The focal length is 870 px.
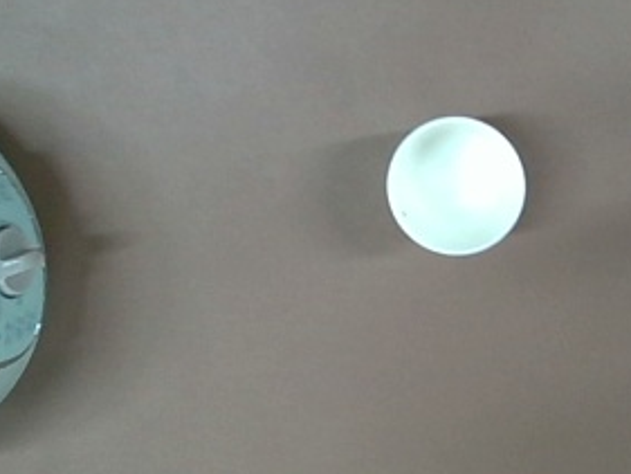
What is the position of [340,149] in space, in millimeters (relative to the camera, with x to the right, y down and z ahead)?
(17, -57, 563)

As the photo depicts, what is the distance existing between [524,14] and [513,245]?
0.15 meters

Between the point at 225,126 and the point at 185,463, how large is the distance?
0.23 metres

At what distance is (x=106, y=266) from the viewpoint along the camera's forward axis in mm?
596

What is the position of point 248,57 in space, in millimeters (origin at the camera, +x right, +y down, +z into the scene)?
(-42, -115, 558)

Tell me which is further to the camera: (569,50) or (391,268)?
(391,268)

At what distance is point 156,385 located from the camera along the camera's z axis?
60.9 centimetres

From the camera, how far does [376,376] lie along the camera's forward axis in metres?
0.59

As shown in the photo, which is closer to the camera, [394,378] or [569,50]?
[569,50]

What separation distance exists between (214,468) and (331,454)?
0.08 metres

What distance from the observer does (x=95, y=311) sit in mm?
603

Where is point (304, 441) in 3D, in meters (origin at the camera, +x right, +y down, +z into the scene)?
(-0.006, 0.139, 0.606)

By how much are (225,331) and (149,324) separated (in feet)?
0.17

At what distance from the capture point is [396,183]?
1.573 ft

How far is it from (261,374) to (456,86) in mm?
232

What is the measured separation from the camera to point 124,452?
24.45 inches

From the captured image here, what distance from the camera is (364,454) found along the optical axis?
1.978ft

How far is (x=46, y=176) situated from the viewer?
58.8cm

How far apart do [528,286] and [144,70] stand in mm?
285

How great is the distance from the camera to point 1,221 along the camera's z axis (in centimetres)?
51.1
